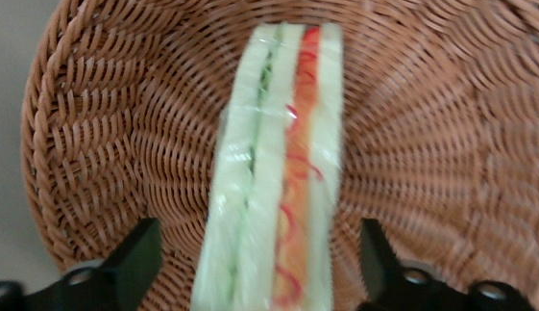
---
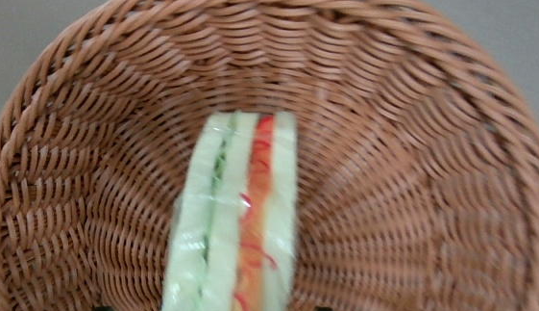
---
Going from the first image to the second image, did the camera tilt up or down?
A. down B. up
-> B.
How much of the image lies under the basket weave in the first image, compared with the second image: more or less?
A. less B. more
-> B.
